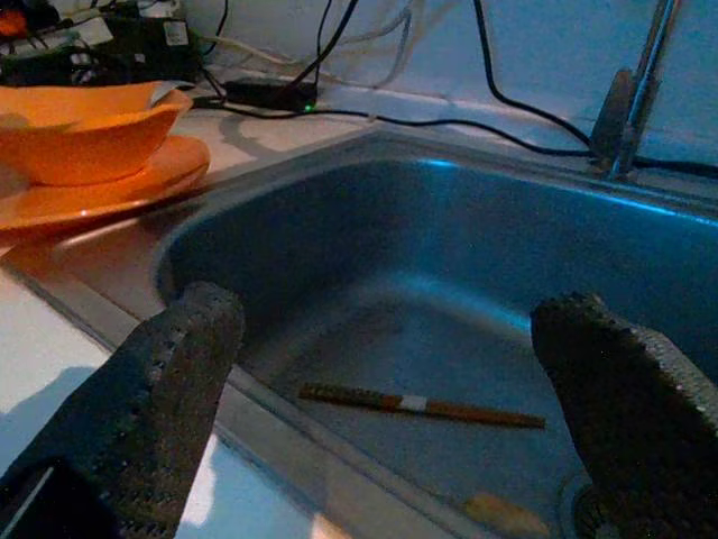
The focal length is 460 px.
Where along the depth axis is the spot at 274,423, counting from the camera? Give it in centimeters.
Answer: 16.2 centimeters or so.
Need depth of the spot at 357,474 from the camera. Give it in centimeters.
Answer: Around 14.5 centimeters.
Estimate depth: the spot at 662,408. Give it in centimeters.
Answer: Roughly 6.7 centimeters from the viewpoint.
What distance is the spot at 136,165 from the camera at? Give it in centimeters.
Answer: Close to 35.6 centimeters.
